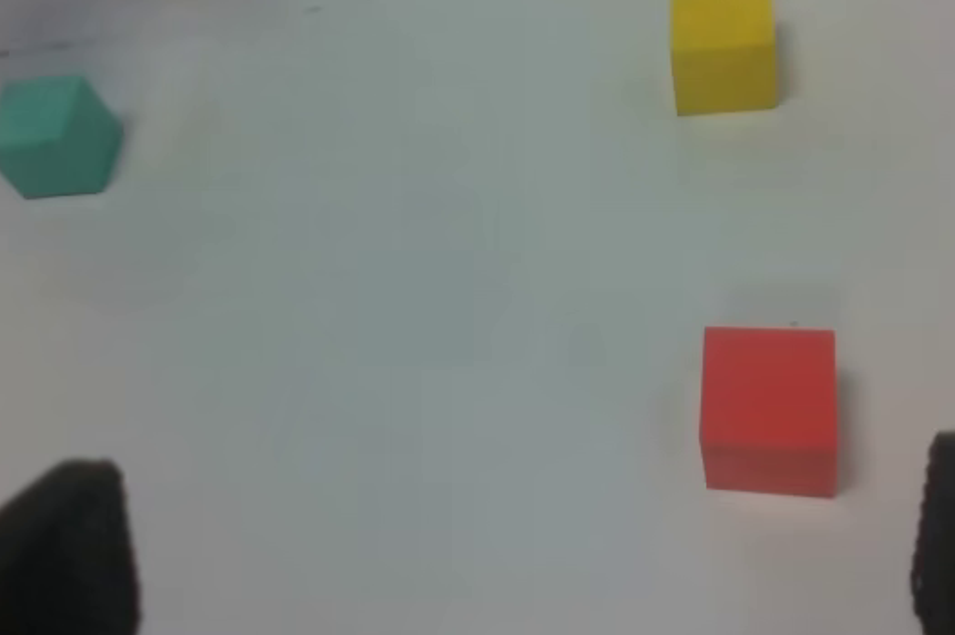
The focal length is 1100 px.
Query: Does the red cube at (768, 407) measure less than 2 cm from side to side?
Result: no
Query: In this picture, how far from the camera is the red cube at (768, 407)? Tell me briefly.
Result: 31.2 cm, roughly.
